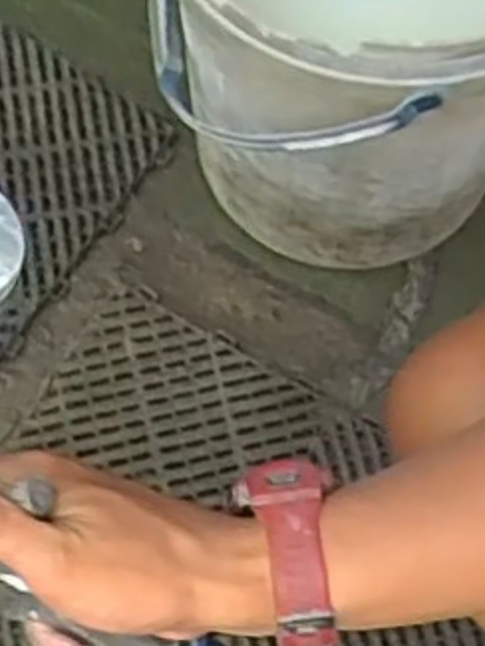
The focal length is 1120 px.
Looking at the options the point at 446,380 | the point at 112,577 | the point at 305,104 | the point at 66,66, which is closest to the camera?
the point at 112,577

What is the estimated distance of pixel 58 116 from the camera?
93.5 centimetres

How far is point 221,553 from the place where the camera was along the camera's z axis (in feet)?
1.456

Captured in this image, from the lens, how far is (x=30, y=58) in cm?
94.4

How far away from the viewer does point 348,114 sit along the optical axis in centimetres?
66.9

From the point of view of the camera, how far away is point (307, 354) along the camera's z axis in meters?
0.883

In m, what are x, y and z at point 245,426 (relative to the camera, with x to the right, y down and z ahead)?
(0.002, 0.078, 0.845)

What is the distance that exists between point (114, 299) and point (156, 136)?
148 millimetres

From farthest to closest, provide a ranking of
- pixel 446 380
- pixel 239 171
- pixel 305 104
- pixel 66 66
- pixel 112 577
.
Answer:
pixel 66 66 > pixel 239 171 > pixel 305 104 > pixel 446 380 > pixel 112 577

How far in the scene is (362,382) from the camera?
34.36 inches

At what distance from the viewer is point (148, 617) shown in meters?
0.430

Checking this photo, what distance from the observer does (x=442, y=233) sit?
2.901 feet

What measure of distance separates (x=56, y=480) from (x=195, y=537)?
60mm

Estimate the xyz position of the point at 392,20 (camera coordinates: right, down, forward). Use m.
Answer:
(0.107, -0.215, 0.807)

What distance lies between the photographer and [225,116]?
0.773 m

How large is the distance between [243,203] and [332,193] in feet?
0.390

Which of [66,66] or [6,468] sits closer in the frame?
[6,468]

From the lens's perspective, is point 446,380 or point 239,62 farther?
point 239,62

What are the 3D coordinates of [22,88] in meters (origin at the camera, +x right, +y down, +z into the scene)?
(-0.184, -0.196, 0.936)

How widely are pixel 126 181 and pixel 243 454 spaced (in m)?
0.249

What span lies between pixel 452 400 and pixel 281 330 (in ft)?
1.224

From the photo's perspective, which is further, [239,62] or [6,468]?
[239,62]

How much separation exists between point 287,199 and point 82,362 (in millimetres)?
202
